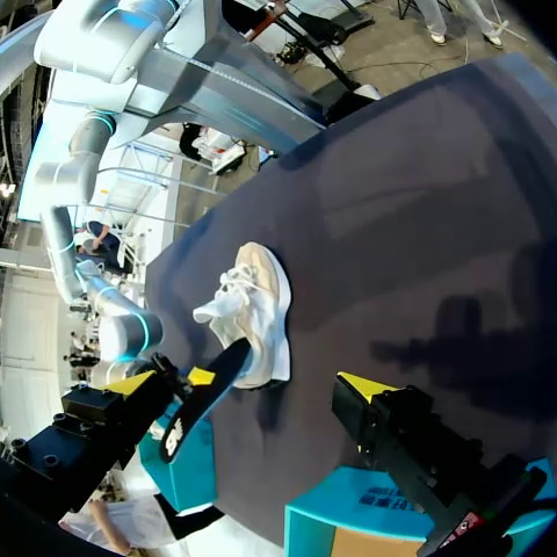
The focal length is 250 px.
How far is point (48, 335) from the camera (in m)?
5.185
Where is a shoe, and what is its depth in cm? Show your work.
Location: (261, 306)
Endpoints: (193, 315), (286, 315)
Span in pixels = 286 - 193 = 93 px
Actual span ≈ 16.8 cm
Depth = focal length * actual span / span in pixels = 250 * 16.8 / 93 = 45.2 cm
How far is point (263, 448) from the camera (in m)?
0.451
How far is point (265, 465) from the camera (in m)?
0.438
